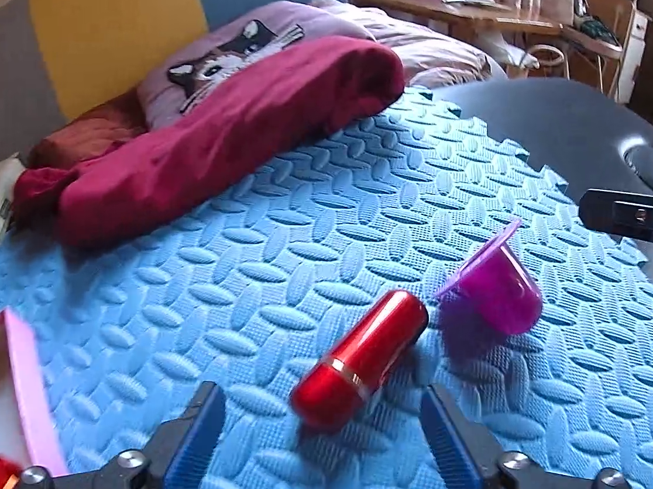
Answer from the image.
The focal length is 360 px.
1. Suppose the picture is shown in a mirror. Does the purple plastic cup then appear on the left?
Yes.
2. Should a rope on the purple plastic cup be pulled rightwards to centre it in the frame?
No.
